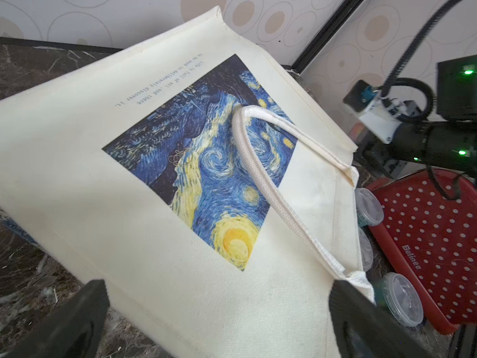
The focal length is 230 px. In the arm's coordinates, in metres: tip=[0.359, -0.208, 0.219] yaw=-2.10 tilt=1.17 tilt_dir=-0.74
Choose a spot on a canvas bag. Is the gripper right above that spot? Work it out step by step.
Canvas bag: pixel (227, 315)
Going straight down, the gripper lands at: (170, 311)
Gap right in the image ≈ 0.039 m
Gap up in the image ≈ 0.000 m
Image right, in the arm's axes = (cos(yaw), sin(yaw)) = (cos(-2.10), sin(-2.10)) = (-0.505, -0.863)
Image up, in the arm's axes = (-sin(yaw), cos(yaw)) = (0.863, -0.505)
Move = gap right * image right + gap up * image up = 0.039 * (-0.505, -0.863) + 0.000 * (0.863, -0.505) = (-0.020, -0.034) m
Target = tip + move = (0.359, -0.208) + (-0.020, -0.034) = (0.339, -0.242) m
Length of the move = sqrt((-0.020)^2 + (-0.034)^2) = 0.039 m
Lined up (within 0.02 m)? 0.039 >= 0.02, so no
